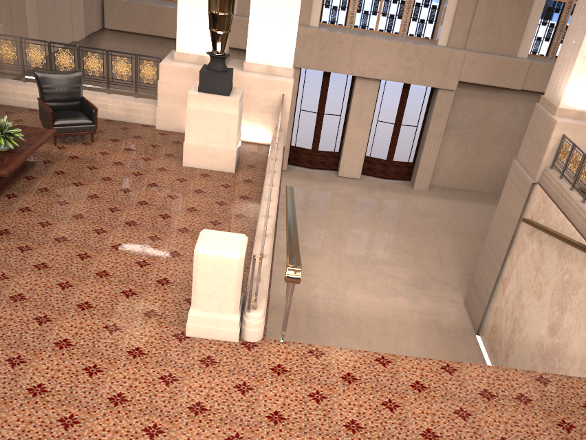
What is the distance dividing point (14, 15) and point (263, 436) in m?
9.35

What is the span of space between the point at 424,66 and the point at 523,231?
695cm

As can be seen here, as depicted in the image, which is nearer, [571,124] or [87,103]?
[87,103]

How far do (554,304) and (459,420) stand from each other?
456cm

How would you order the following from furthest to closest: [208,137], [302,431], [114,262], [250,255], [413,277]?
[413,277] > [208,137] > [250,255] > [114,262] > [302,431]

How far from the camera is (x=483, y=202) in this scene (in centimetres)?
1684

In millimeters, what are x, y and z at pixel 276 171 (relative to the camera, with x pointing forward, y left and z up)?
(7845, 205, 601)

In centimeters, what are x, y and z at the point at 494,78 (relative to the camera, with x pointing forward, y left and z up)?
(1564, -501, 346)

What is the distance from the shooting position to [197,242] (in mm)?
4774

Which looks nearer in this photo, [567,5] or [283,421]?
[283,421]

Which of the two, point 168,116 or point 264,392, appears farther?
point 168,116

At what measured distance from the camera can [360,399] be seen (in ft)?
14.9

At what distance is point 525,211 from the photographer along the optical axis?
9.87 meters

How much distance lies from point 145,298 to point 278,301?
5823 mm

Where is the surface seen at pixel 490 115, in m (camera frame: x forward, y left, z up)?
(16.69, -5.26, 2.75)

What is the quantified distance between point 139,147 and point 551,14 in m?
12.0

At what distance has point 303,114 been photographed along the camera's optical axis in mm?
16691

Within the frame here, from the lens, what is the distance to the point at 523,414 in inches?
182

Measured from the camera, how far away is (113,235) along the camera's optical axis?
6322 millimetres

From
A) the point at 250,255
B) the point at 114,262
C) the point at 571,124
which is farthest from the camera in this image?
the point at 571,124

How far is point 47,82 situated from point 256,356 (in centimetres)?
543

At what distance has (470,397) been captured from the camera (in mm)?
4723

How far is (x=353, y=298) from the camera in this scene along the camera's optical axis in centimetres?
1147
